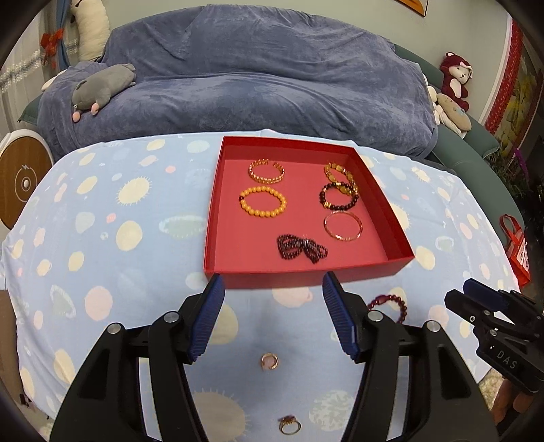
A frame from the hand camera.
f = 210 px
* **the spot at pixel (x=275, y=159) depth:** 14 inches
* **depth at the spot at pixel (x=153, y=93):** 28 inches
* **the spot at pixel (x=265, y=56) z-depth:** 35 inches
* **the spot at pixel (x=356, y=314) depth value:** 3 inches
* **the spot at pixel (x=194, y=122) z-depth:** 29 inches
